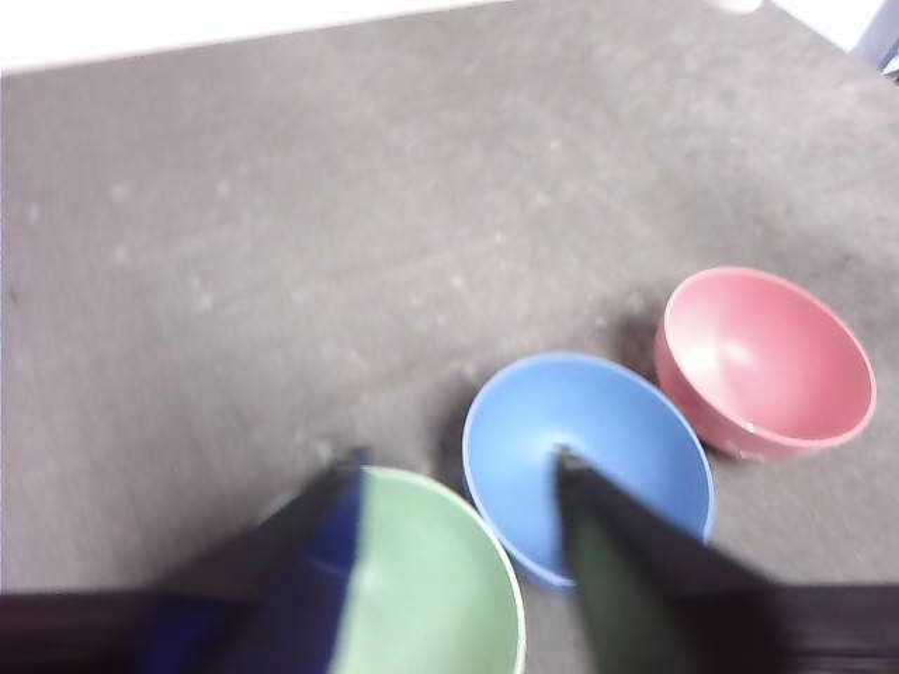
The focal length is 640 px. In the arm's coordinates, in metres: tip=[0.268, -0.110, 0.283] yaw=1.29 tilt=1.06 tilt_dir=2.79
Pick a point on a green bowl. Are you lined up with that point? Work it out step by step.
Green bowl: pixel (431, 607)
Spot straight below the gripper: below the image
Error right in the image ~ 0.015 m
Error up in the image ~ 0.052 m
Image right, in the arm's axes = (cos(yaw), sin(yaw)) = (cos(1.29), sin(1.29)) = (0.277, 0.961)
Image up, in the arm's axes = (-sin(yaw), cos(yaw)) = (-0.961, 0.277)
Move = error right * image right + error up * image up = 0.015 * (0.277, 0.961) + 0.052 * (-0.961, 0.277) = (-0.046, 0.029) m
Target = tip + move = (0.268, -0.110) + (-0.046, 0.029) = (0.222, -0.081) m
Distance to move = sqrt((-0.046)**2 + 0.029**2) = 0.054 m
Lined up (within 0.02 m)? 0.054 >= 0.02, so no
